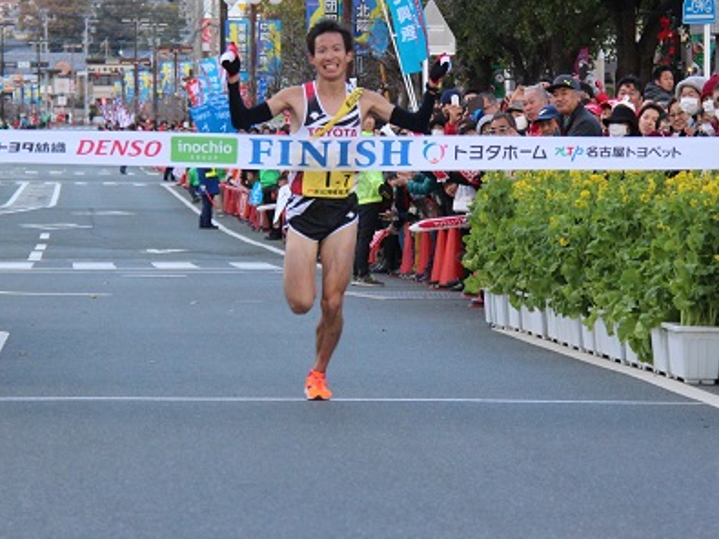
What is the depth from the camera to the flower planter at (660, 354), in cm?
1302.7
